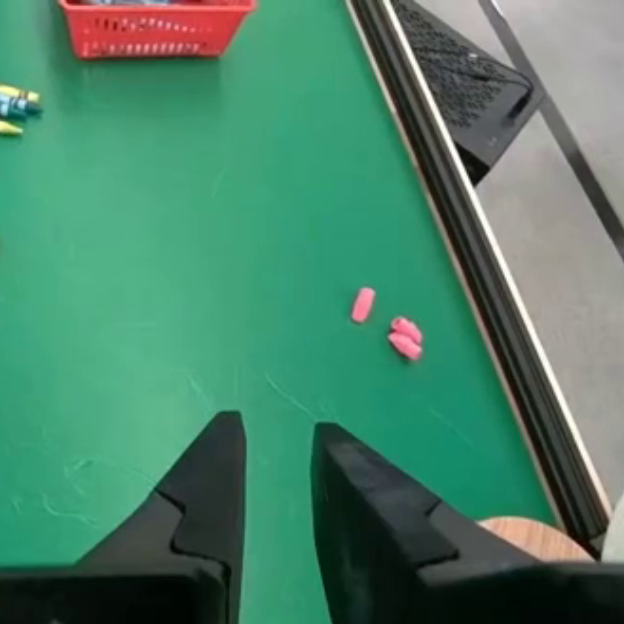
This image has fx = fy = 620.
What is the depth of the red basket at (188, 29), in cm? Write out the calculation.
Real size: about 13.3 cm
Edge pixels: (69, 29), (236, 29)
Size in the image = 236 - 69 = 167 px
Depth = focal length * real size / size in the image = 620 * 13.3 / 167 = 49.4 cm
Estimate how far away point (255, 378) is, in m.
0.41
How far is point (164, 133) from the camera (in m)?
0.48
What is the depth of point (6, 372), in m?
0.38
